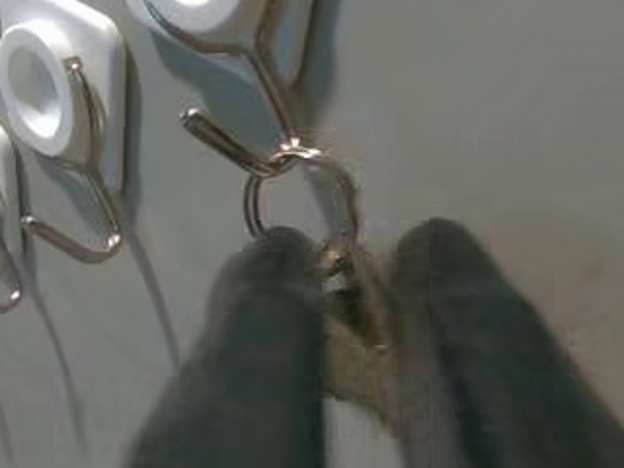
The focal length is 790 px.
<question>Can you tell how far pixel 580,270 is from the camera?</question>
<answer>10.3 centimetres</answer>
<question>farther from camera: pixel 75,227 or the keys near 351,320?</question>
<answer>Pixel 75,227</answer>
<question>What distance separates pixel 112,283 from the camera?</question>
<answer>19.0 centimetres</answer>
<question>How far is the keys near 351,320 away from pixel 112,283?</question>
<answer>8.6 centimetres</answer>
